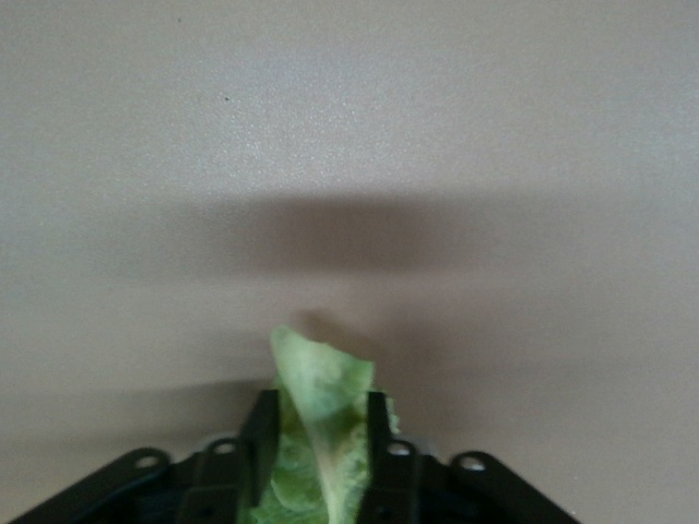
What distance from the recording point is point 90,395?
0.543ft

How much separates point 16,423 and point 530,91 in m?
0.23

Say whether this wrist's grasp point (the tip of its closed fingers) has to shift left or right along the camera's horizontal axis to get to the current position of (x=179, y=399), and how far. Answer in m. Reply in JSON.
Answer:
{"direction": "left", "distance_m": 0.058}

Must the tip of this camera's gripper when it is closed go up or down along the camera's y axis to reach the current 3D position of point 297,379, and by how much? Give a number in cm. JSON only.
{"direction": "up", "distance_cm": 1.9}

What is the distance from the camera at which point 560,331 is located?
16.4 centimetres

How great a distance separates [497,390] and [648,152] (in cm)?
10.5

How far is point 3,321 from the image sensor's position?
16.0 cm

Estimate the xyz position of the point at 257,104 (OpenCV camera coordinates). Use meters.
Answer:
(-0.033, -0.056, 0.148)

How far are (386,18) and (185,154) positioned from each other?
8.5 centimetres

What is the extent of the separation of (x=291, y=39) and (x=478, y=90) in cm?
6.8

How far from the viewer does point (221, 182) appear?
0.15 meters

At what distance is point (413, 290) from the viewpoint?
0.16 meters

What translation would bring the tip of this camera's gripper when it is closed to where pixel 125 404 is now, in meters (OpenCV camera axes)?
(-0.079, -0.004, 0.003)

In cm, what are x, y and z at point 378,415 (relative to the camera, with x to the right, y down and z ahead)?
(0.9, 5.0, 13.8)

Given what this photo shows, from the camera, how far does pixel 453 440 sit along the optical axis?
0.562 ft

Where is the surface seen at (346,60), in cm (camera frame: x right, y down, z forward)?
(-0.2, -7.1, 14.6)

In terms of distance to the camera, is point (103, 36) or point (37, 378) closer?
point (103, 36)

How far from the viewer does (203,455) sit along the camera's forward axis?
114 mm

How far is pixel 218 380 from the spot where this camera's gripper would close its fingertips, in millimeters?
44

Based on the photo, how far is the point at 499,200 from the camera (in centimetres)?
15.5

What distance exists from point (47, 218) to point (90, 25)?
6.9 centimetres

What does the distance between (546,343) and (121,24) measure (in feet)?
0.63

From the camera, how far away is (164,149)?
15.0 cm
